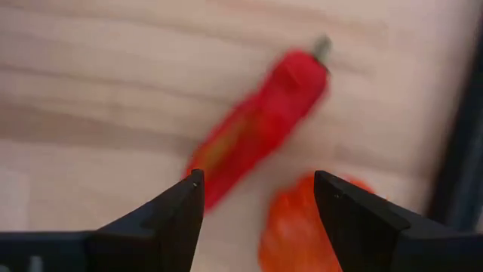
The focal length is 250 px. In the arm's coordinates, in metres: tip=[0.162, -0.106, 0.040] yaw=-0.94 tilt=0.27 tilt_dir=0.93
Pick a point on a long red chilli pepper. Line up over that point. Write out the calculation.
Long red chilli pepper: at (259, 124)
Going straight down, the gripper lands at: (260, 158)
Gap right in the picture ≈ 0.000 m
Gap up in the picture ≈ 0.021 m
Picture right, in the arm's axes = (cos(yaw), sin(yaw)) = (cos(-0.94), sin(-0.94)) = (0.590, -0.808)
Picture up, in the arm's axes = (-sin(yaw), cos(yaw)) = (0.808, 0.590)
Move = gap right · picture right + gap up · picture up = 0.000 · (0.590, -0.808) + 0.021 · (0.808, 0.590) = (0.017, 0.012) m
Target = tip + move = (0.162, -0.106) + (0.017, 0.012) = (0.179, -0.094) m
Distance to move = √(0.017² + 0.012²) = 0.021 m
Lined up already (within 0.02 m)? 0.021 ≥ 0.02, so no
